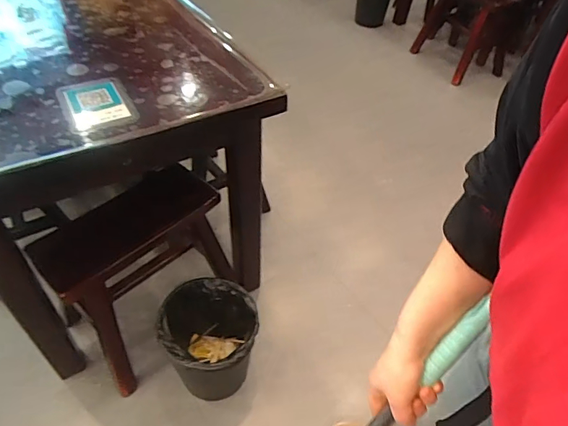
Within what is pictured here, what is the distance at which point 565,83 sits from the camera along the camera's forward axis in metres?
0.221

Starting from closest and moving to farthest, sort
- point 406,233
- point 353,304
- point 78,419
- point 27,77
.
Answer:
point 27,77, point 78,419, point 353,304, point 406,233

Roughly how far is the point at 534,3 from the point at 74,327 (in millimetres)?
2529

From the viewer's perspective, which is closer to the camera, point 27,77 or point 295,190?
point 27,77

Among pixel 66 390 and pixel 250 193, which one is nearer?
pixel 66 390

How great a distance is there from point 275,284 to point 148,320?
0.400 m

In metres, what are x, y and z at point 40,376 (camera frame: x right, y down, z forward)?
(-0.651, 0.438, 1.166)

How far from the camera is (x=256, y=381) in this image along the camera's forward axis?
1192 millimetres

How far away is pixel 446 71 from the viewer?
85.81 inches

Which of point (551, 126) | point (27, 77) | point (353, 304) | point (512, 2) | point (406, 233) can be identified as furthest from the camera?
point (512, 2)

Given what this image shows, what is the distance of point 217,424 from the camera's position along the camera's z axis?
1.128m

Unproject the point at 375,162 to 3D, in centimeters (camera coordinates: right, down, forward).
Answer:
(36.2, -19.9, 172.3)

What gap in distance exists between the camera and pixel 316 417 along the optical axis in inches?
45.68

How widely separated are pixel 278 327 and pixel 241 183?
1.592 feet

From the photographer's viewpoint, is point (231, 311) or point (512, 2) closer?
point (231, 311)

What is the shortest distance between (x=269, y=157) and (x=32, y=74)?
0.957 m

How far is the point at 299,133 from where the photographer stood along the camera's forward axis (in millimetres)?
1757

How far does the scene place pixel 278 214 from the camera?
1606 millimetres

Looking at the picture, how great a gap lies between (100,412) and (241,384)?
36.3cm

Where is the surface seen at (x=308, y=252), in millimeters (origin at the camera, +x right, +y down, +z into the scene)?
(83, 131, 1452)

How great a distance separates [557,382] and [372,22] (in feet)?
7.762

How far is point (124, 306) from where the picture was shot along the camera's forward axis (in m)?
1.299

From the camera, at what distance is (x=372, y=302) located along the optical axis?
1.361 metres
